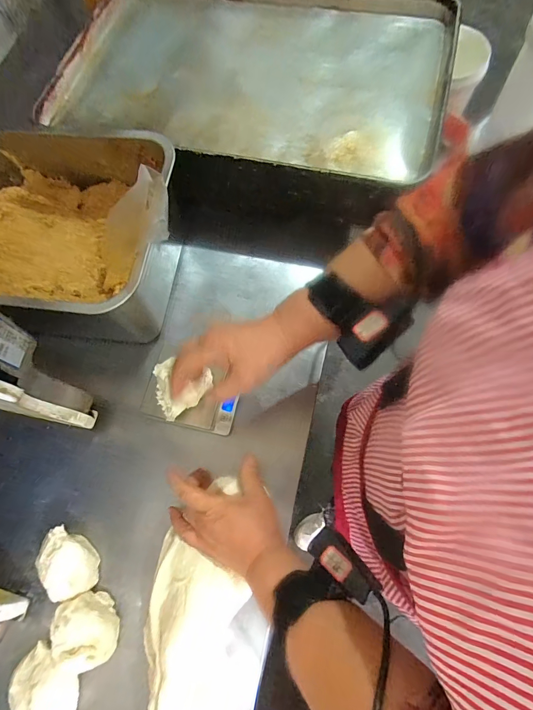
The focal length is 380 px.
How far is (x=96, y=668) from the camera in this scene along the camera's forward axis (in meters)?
0.411

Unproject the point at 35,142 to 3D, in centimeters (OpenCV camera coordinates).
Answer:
(-30.9, -28.3, 50.5)

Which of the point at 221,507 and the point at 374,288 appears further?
the point at 221,507

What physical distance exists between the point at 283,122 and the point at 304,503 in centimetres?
106.0

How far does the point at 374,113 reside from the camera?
1.900 feet

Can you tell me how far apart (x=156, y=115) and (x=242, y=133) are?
5.44 inches

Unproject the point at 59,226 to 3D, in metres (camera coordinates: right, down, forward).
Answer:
(-0.298, -0.183, 0.540)

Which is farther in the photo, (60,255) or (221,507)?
(60,255)

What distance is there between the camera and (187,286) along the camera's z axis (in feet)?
1.926

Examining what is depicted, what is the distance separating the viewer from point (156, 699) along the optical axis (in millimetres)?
346

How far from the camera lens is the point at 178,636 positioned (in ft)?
1.220

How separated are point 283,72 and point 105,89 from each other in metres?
0.289

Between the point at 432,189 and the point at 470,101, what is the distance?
150.4 cm

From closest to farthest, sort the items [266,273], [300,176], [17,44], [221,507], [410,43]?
[221,507], [300,176], [266,273], [410,43], [17,44]

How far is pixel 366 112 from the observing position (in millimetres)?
580

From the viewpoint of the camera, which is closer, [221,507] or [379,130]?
[221,507]

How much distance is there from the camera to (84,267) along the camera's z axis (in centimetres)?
53.1

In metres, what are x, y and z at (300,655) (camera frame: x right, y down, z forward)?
(0.027, 0.241, 0.295)

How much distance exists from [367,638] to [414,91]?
2.351 feet

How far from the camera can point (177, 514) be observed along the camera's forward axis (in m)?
0.439

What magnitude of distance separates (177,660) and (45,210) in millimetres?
596

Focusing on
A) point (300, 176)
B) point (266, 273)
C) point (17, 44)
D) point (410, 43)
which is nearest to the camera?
point (300, 176)

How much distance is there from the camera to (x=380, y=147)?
544mm
